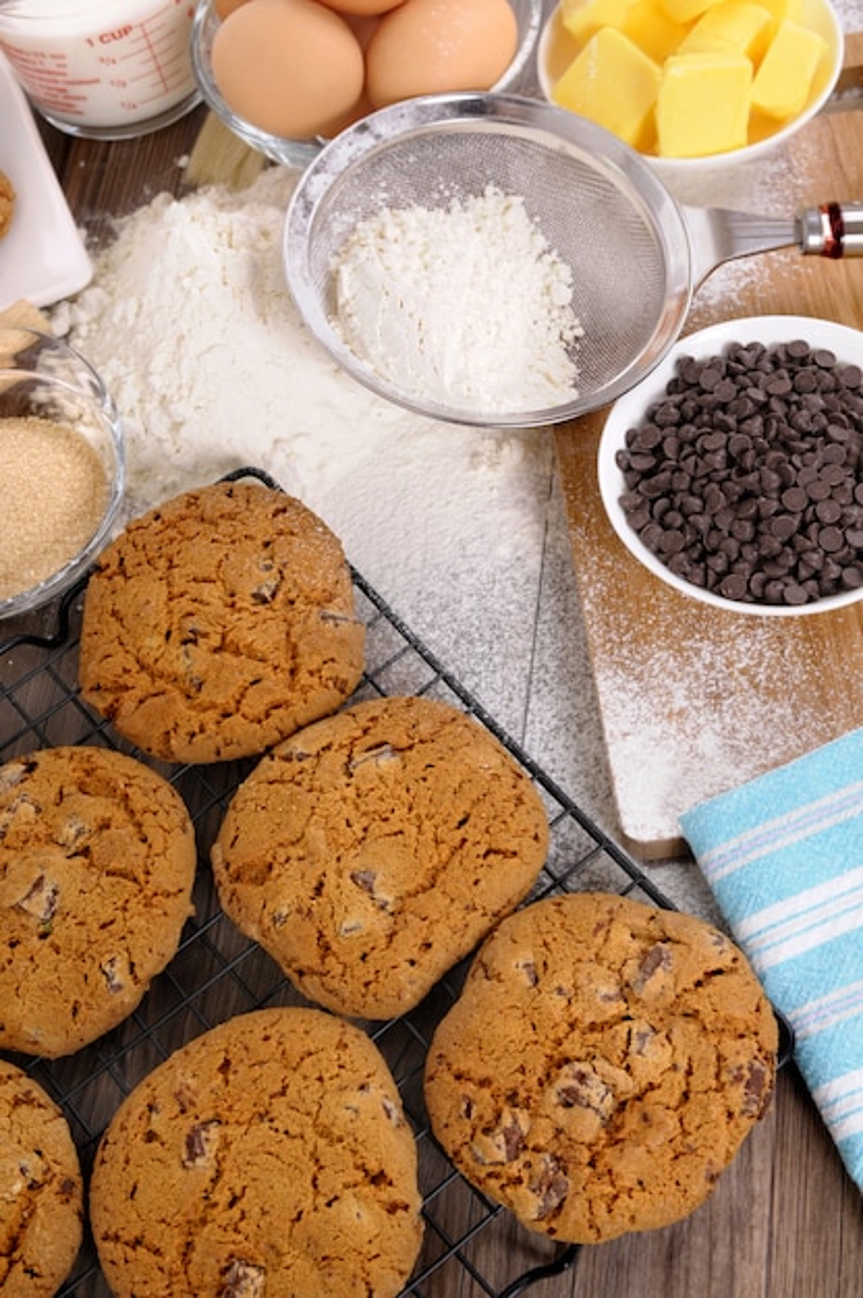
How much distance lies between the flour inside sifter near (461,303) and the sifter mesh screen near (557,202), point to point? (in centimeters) Straight line: 6.3 cm.
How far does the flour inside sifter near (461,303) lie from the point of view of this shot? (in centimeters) I'd say 66.9 cm.
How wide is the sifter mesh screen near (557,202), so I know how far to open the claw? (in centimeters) My estimate is 12.7 cm.
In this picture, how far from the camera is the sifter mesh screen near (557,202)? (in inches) 27.8 in.
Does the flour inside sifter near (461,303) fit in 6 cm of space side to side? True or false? false
